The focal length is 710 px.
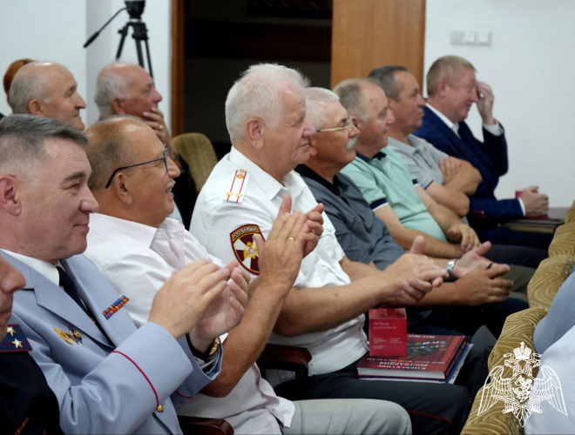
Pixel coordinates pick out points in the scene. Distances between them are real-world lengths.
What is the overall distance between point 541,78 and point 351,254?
3812mm

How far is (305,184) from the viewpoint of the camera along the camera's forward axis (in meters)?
2.33

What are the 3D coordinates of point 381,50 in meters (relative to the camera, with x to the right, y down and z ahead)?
(0.75, -1.34, 5.68)

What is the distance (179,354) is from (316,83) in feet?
24.4

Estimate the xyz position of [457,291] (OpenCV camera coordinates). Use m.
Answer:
(0.61, 0.27, 2.53)

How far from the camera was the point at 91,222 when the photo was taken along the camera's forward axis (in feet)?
5.19

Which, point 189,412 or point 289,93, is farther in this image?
point 289,93

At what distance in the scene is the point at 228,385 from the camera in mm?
1548

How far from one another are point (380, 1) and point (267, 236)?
4245 millimetres

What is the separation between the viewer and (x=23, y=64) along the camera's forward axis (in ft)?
11.5

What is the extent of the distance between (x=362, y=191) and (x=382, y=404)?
1347 mm

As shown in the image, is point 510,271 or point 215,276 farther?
point 510,271

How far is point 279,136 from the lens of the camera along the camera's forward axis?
2.16 m

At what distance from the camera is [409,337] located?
221cm

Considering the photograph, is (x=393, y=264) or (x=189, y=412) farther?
(x=393, y=264)

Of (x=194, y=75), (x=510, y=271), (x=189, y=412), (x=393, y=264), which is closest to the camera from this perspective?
(x=189, y=412)

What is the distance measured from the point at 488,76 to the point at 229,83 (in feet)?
12.1

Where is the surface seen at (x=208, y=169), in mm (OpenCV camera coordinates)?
(-441, -271, 3953)

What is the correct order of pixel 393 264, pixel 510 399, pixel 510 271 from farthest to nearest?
pixel 510 271
pixel 393 264
pixel 510 399

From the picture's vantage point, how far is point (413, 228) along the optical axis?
318cm

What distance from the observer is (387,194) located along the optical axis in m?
3.13

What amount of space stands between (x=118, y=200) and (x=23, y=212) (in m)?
0.36

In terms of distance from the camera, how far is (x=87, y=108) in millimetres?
5477
